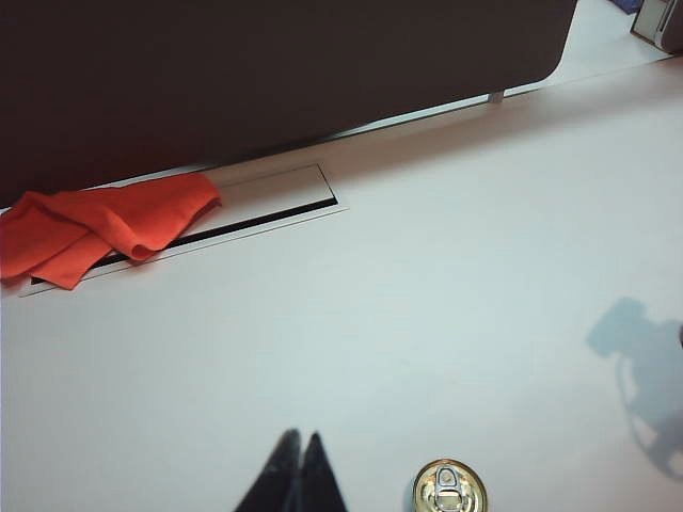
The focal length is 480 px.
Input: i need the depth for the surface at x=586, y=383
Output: around 17.7 inches
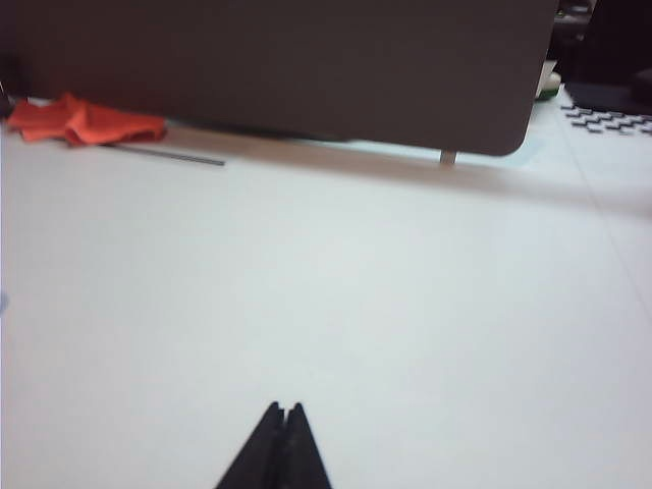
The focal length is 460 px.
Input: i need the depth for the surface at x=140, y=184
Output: around 24.5 inches
